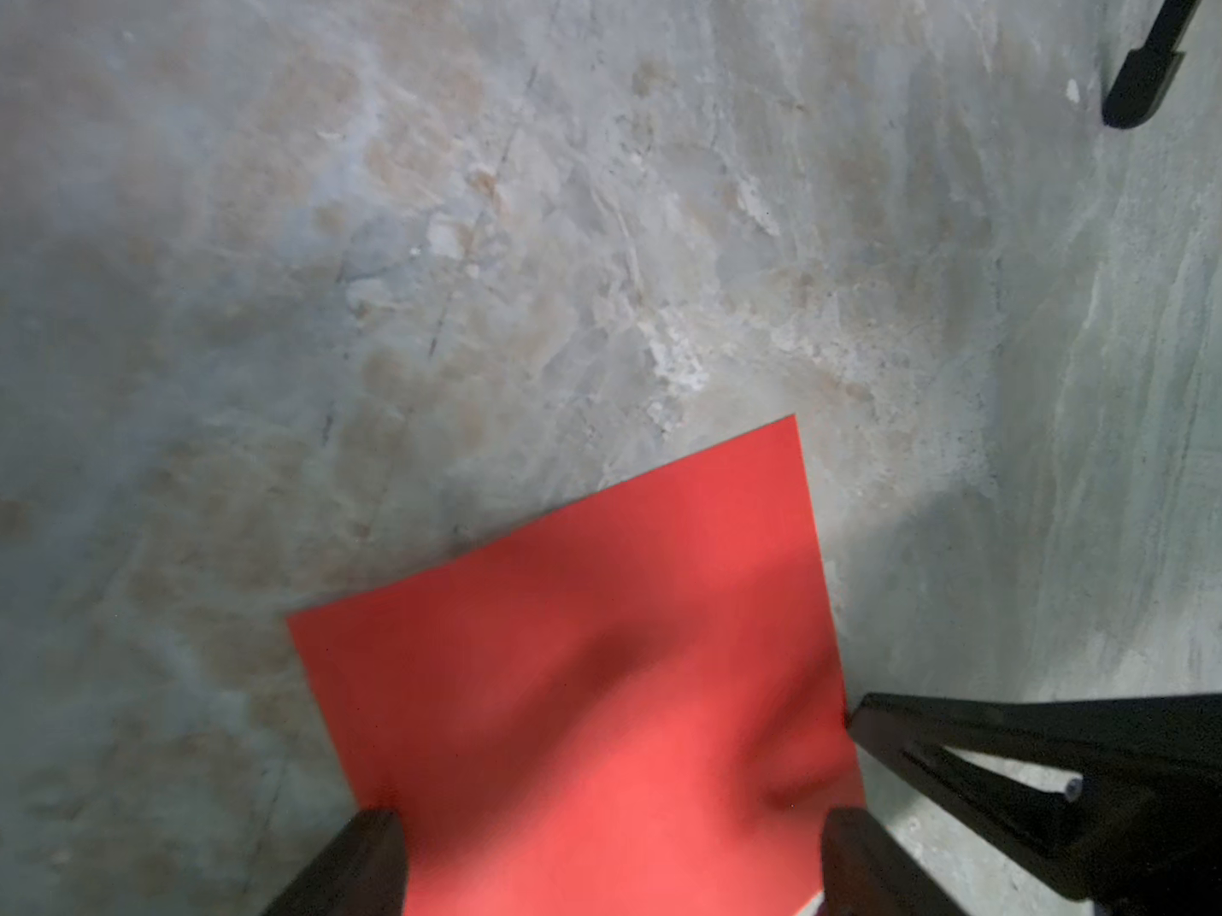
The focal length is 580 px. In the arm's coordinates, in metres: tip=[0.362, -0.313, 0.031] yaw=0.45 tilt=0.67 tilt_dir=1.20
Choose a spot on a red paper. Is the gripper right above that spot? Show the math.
Red paper: at (583, 700)
Where the gripper would land: (555, 780)
Error right in the image ≈ 0.007 m
Error up in the image ≈ 0.014 m
Image right, in the arm's axes = (cos(yaw), sin(yaw)) = (cos(0.45), sin(0.45)) = (0.900, 0.435)
Image up, in the arm's axes = (-sin(yaw), cos(yaw)) = (-0.435, 0.900)
Move = error right × image right + error up × image up = 0.007 × (0.900, 0.435) + 0.014 × (-0.435, 0.900) = (0.000, 0.016) m
Target = tip + move = (0.362, -0.313) + (0.000, 0.016) = (0.362, -0.297) m
Length of the move = √(0.000² + 0.016²) = 0.016 m
Lined up (within 0.02 m)? 0.016 < 0.02, so yes
